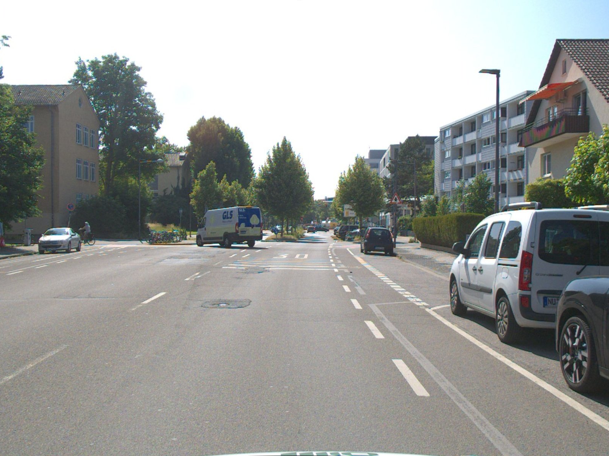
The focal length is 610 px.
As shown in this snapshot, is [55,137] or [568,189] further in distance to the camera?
[55,137]

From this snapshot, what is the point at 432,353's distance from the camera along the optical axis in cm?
754

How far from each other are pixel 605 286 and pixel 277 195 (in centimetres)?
5562

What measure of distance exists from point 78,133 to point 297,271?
52601 millimetres

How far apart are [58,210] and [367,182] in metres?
30.6

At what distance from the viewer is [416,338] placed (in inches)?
341

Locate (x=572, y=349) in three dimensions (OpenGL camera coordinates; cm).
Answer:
(269, -116, -620)

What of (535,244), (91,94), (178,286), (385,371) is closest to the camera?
(385,371)

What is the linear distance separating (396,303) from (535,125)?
107 ft

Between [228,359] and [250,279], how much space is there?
9970mm

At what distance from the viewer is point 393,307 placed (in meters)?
11.8

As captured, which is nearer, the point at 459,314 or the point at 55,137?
the point at 459,314

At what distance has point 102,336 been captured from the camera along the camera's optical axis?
832 cm

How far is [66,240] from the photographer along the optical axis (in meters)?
34.1

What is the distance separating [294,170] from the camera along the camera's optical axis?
204 ft

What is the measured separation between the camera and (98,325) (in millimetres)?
9203

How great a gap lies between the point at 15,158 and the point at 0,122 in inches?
99.9

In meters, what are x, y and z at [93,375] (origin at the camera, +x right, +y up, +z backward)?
(-2.12, -1.41, -6.16)

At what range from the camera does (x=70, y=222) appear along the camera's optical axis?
196 feet

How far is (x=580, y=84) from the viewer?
33869 millimetres

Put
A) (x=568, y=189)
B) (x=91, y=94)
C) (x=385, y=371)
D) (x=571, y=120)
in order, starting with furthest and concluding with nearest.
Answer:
(x=91, y=94)
(x=571, y=120)
(x=568, y=189)
(x=385, y=371)

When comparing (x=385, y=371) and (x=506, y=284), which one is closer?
(x=385, y=371)

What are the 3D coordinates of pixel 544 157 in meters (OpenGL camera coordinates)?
(15.61, 4.34, -40.07)
